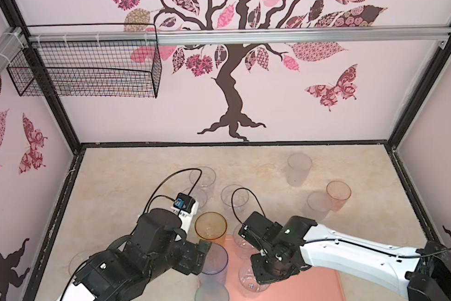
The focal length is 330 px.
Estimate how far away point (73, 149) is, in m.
1.24
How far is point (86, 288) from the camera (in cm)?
47.7
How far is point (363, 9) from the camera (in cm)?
91.3
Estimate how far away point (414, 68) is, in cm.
108.4
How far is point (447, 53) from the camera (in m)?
0.97
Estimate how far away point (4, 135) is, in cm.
87.3
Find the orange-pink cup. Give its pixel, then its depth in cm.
(335, 189), 101.5 cm
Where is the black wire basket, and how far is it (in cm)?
(56, 61), 96.2 cm
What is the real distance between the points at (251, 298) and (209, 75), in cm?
67.9
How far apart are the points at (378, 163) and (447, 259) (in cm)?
76.9
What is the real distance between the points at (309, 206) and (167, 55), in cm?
61.4
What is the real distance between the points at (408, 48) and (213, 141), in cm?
69.7
